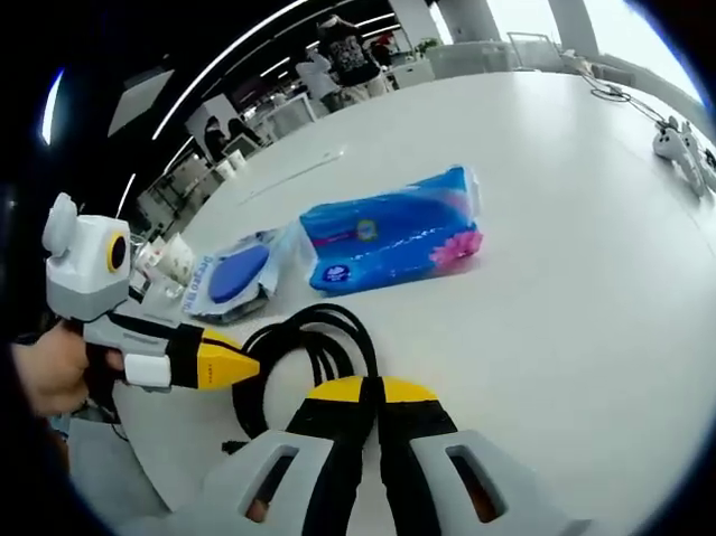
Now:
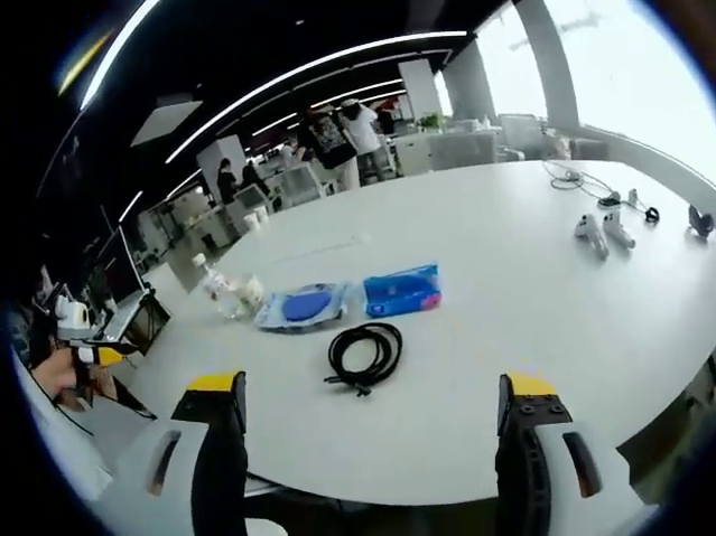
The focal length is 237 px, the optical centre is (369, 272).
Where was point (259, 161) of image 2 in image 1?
[252, 114]
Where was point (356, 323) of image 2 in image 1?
[294, 309]
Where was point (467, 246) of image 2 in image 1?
[509, 146]
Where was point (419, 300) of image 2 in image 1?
[428, 249]
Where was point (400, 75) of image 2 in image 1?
[392, 9]
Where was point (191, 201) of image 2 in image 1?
[189, 169]
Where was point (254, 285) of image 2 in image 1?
[180, 251]
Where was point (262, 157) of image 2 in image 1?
[254, 108]
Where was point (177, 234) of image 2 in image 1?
[181, 203]
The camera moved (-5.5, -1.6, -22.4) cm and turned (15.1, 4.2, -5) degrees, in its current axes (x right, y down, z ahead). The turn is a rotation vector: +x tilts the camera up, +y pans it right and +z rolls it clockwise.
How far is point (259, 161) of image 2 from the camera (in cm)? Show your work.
Same point in image 1: (252, 114)
Lens distortion: too large to triangulate
Depth: about 326.6 cm
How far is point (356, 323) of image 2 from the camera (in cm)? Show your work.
Same point in image 1: (294, 309)
Lens distortion: small
Corrected for the turn = (294, 309) rotated by (-15.1, -4.2, 5) degrees = (261, 371)
Shift in x = 261 - 356 = -95 px
Pixels from centre = 261 - 369 = -108 px
Depth = (focal length * move right - pixels from centre * move ahead) / shift = (237 * (-5.5) - (-108) * (-22.4)) / (-95) = (-1303.5 - 2419.2) / (-95) = -3722.7 / (-95) = 39.2 cm
